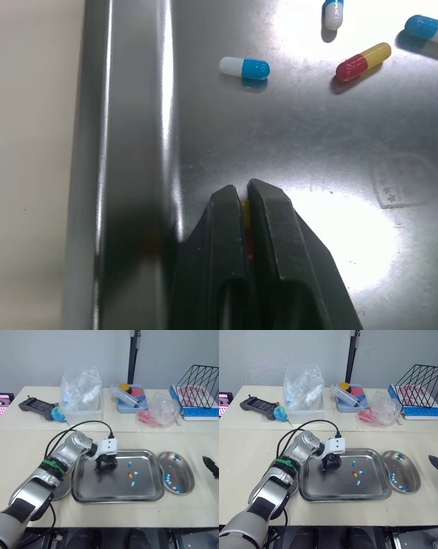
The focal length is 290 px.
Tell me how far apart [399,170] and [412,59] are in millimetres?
49

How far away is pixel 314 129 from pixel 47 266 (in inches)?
4.22

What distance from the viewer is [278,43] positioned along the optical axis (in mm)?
118

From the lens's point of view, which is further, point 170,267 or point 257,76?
point 257,76

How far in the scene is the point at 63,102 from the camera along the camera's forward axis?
0.118m

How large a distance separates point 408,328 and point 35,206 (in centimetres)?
13.3

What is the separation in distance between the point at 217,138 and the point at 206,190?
0.79 inches

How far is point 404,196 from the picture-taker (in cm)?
9.5

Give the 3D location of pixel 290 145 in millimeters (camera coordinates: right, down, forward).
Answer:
(26, -7, 106)

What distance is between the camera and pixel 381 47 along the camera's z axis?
4.33 inches

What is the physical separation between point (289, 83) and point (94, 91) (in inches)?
2.84

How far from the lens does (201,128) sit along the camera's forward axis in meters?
0.110

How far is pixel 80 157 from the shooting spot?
0.276ft

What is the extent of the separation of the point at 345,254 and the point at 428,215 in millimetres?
32

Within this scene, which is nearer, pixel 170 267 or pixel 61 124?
pixel 170 267

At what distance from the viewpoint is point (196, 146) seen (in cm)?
10.8

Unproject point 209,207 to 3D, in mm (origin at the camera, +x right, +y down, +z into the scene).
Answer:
(-3, 13, 84)

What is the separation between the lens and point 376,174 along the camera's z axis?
0.097 meters

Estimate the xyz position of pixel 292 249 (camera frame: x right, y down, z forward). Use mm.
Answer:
(16, 19, 63)

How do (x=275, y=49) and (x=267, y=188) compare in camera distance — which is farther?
(x=275, y=49)

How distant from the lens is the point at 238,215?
0.076 meters
